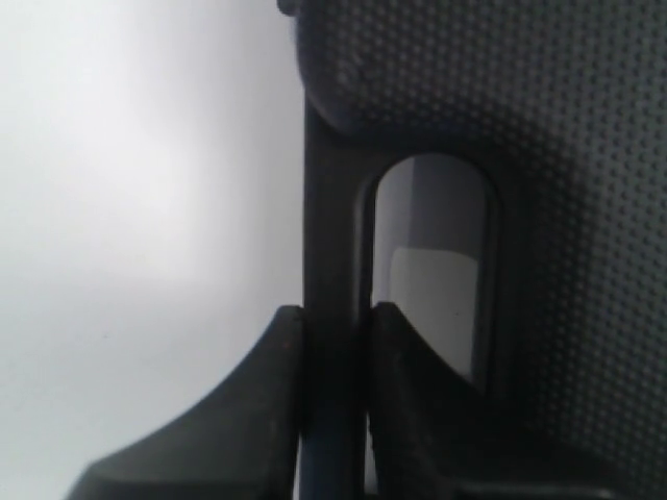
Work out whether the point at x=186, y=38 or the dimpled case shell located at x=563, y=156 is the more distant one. the point at x=186, y=38
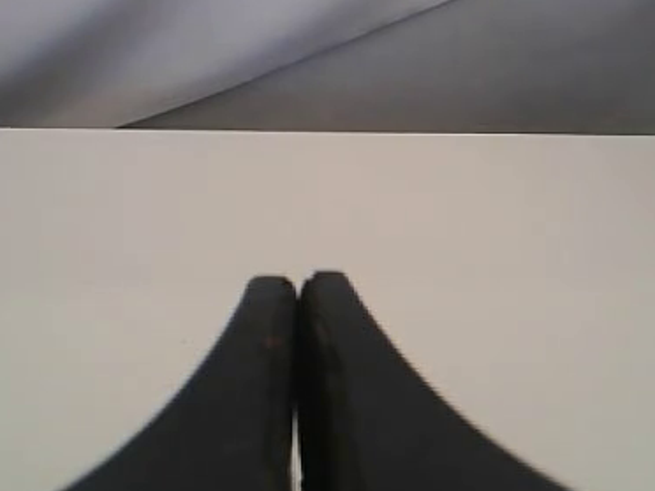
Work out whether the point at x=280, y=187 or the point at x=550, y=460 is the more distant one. the point at x=280, y=187
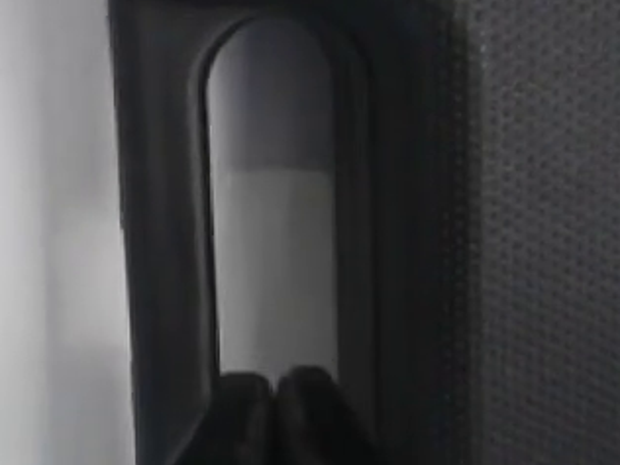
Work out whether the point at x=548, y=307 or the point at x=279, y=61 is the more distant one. the point at x=279, y=61
